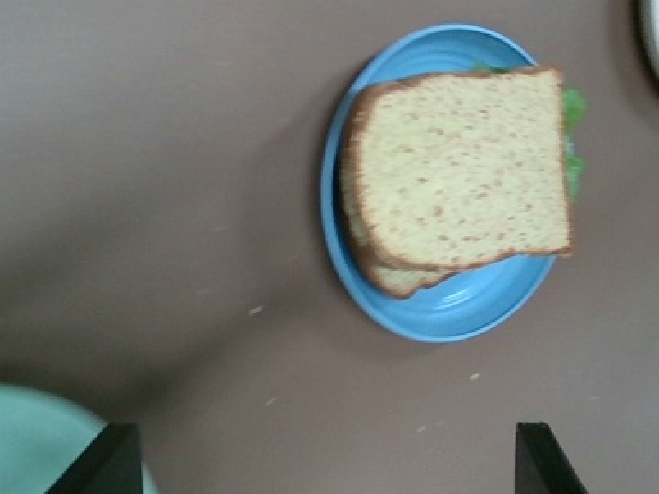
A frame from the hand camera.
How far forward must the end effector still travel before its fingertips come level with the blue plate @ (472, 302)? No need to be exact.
0.27 m
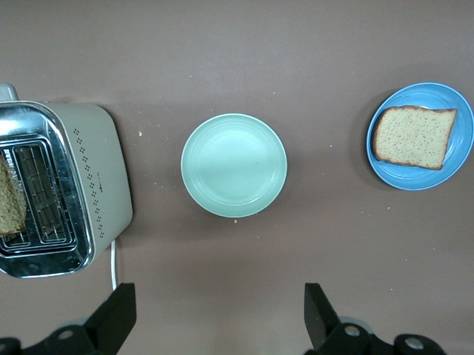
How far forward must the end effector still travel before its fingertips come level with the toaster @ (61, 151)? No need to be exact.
0.22 m
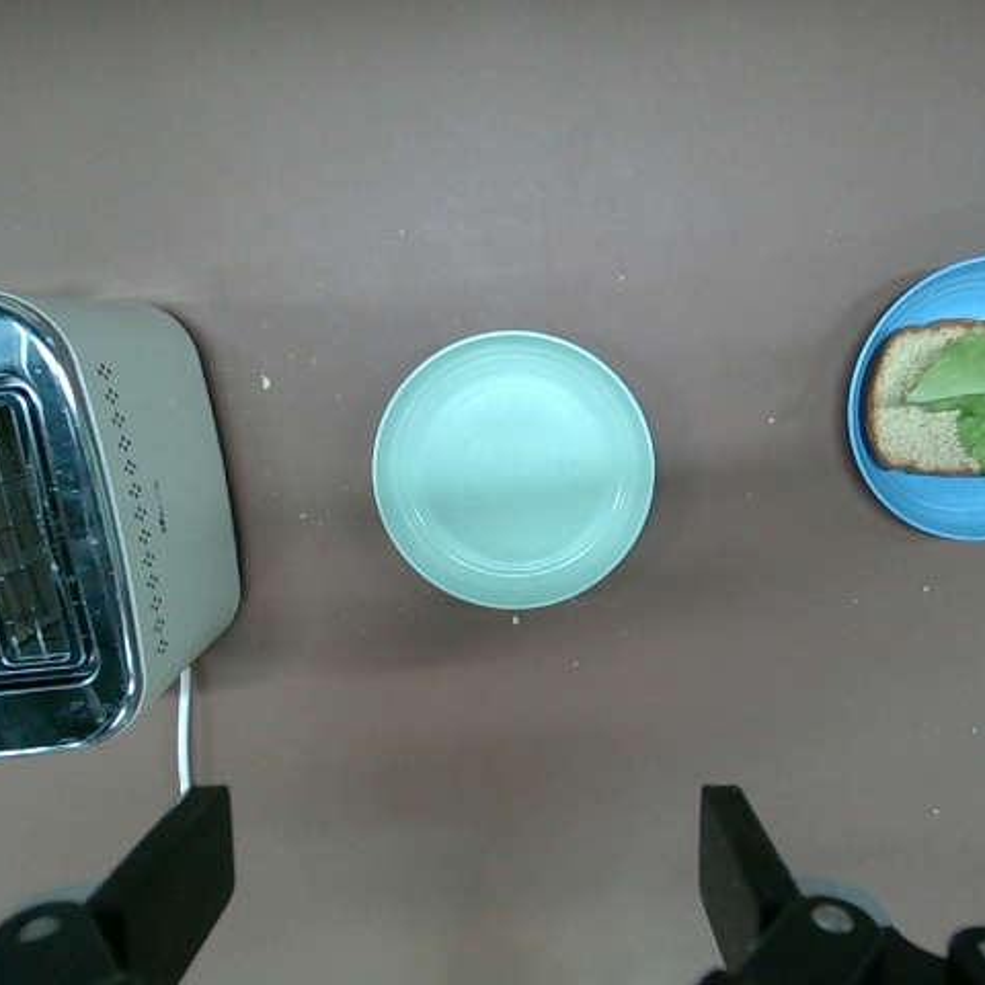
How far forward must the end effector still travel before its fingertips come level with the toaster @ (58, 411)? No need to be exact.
0.24 m
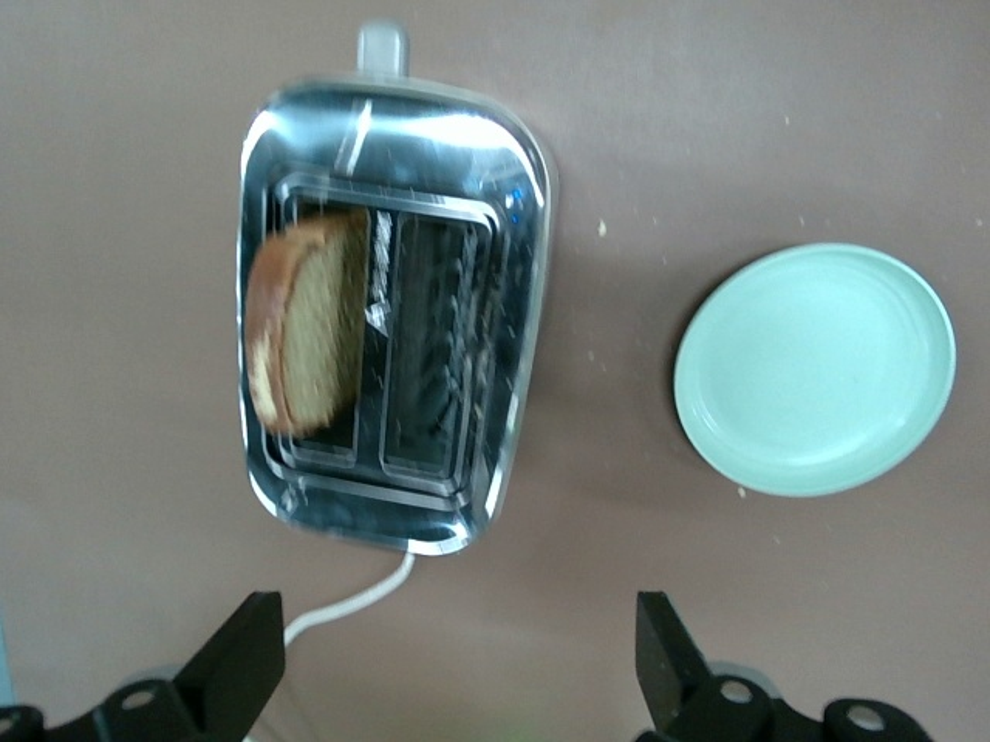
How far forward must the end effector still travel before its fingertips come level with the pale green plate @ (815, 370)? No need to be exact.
0.31 m
